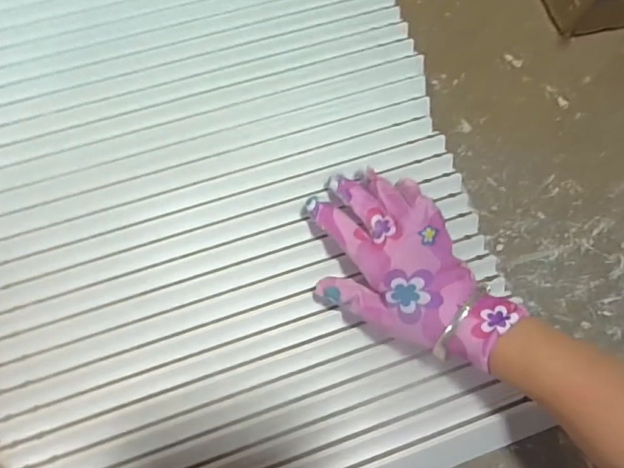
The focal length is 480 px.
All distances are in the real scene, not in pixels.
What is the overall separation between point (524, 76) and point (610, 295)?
0.817ft

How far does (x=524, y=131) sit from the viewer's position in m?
0.514

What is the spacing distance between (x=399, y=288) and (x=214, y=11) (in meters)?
0.321

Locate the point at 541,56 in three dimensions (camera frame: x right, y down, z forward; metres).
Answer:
(0.251, -0.190, 0.547)

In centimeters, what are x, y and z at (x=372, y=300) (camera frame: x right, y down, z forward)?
(4.7, 5.3, 36.4)

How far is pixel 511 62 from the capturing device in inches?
21.31

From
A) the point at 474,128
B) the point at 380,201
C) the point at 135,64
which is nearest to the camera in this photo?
the point at 380,201

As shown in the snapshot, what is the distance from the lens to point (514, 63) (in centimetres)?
54.1

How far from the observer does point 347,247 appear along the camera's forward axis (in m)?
0.379

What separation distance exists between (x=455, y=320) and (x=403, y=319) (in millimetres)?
38

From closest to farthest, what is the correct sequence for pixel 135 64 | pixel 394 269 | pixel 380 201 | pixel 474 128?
pixel 394 269 < pixel 380 201 < pixel 135 64 < pixel 474 128

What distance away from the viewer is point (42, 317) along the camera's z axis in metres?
0.385

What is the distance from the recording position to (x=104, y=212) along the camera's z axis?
0.417 m

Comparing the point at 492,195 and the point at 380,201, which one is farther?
the point at 492,195

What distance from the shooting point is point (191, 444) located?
370 millimetres

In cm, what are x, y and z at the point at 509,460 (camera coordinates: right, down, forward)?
(17.5, 20.1, 40.1)

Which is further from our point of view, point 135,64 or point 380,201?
point 135,64

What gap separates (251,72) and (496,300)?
0.991ft

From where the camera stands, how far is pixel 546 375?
311 millimetres

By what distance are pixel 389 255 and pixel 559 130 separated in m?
0.282

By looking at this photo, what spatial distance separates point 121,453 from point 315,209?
251 mm

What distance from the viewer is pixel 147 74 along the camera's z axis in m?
0.452

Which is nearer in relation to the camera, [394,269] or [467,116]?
[394,269]
